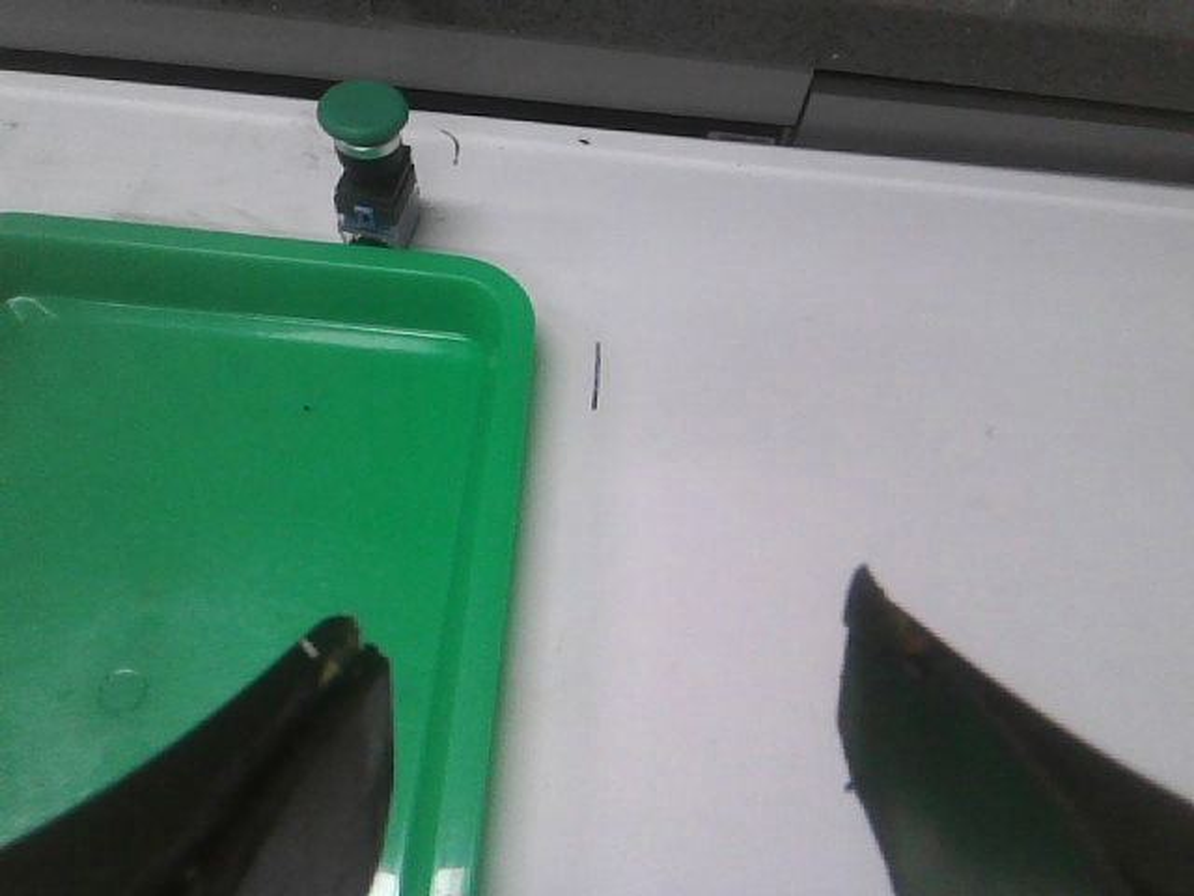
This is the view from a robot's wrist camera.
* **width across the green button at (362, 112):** 3.7 centimetres
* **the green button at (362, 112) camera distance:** 38.7 centimetres
